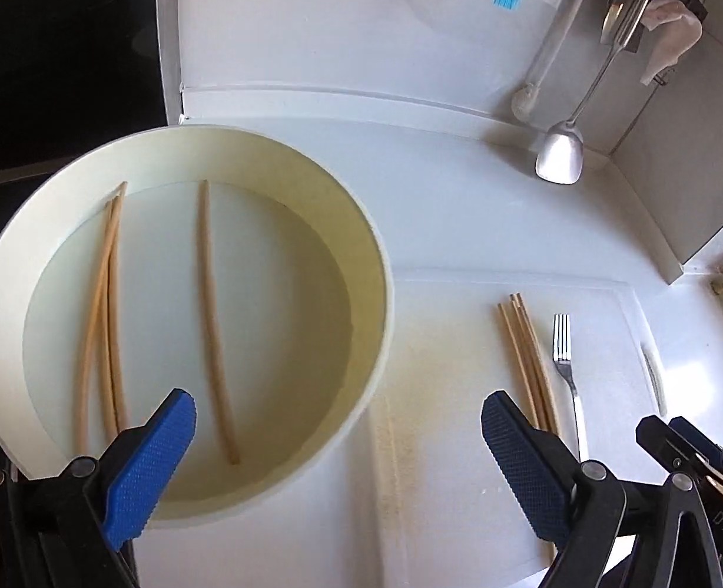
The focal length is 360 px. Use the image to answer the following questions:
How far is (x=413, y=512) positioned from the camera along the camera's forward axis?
211 millimetres

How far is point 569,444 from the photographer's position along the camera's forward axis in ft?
0.84

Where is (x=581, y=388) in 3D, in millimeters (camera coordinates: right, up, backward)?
(212, -90, -291)

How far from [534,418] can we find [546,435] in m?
0.21

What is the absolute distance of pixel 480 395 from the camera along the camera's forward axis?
0.875ft

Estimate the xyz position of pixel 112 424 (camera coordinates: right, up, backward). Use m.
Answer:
(-0.156, -0.083, -0.177)

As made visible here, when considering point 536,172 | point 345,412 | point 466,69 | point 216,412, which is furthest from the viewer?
point 536,172

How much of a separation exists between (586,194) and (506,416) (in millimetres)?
576

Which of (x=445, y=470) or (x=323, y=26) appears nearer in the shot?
(x=445, y=470)

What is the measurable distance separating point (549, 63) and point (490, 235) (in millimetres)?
288

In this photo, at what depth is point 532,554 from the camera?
204 millimetres

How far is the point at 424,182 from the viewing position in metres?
0.40

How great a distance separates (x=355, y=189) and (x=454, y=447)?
0.863 ft

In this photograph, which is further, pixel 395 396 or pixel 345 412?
pixel 395 396

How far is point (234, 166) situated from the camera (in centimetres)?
28.3

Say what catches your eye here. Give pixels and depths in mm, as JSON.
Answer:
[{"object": "bowl", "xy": [374, 252], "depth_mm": 232}]

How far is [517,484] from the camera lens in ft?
0.27

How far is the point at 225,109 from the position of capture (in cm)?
38.6
